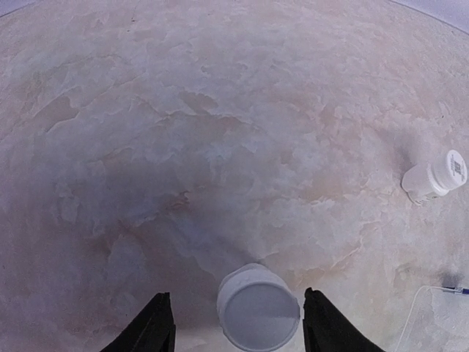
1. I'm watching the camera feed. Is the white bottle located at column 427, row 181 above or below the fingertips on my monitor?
above
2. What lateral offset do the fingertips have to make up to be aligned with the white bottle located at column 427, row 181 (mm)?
right: 132 millimeters
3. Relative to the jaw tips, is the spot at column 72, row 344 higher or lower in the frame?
lower
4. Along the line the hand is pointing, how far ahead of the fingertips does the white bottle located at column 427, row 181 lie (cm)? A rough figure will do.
7 centimeters
